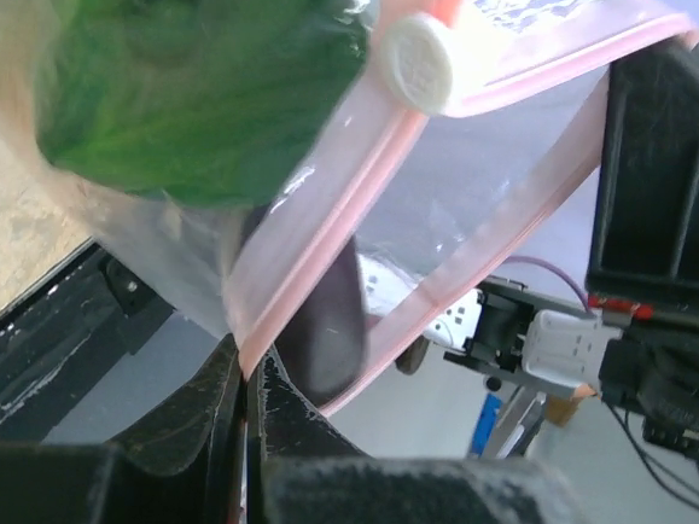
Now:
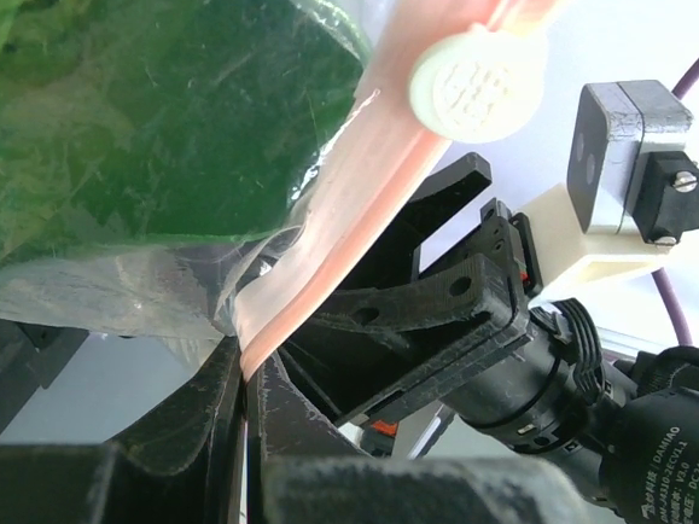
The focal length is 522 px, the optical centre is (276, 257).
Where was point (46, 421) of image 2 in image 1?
[132, 387]
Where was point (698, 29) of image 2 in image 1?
out of view
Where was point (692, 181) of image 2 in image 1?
moved
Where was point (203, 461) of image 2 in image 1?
on the gripper
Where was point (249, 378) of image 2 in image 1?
on the gripper
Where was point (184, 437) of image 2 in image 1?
on the gripper
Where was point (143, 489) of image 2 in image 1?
on the gripper
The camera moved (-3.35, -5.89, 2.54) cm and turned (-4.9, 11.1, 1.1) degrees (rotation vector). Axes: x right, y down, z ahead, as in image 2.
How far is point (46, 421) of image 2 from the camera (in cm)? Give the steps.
Match in image 1: (132, 387)
Lens distortion: small
Corrected for the turn = (132, 387) rotated by (4.9, -11.1, -1.1) degrees = (22, 352)
Parallax in y = 352 − 421 = -69 px
Pixels from centre = 352 − 257 = 95 px
Depth = (focal length × move down − pixels from centre × move ahead) / parallax = (522 × (-5.89) − 95 × 2.54) / (-69) = (-3074.58 − 241.3) / (-69) = -3315.88 / (-69) = 48.1 cm
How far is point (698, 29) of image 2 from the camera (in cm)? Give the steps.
Match in image 1: out of view, so can't triangulate
Depth ≈ 45.6 cm
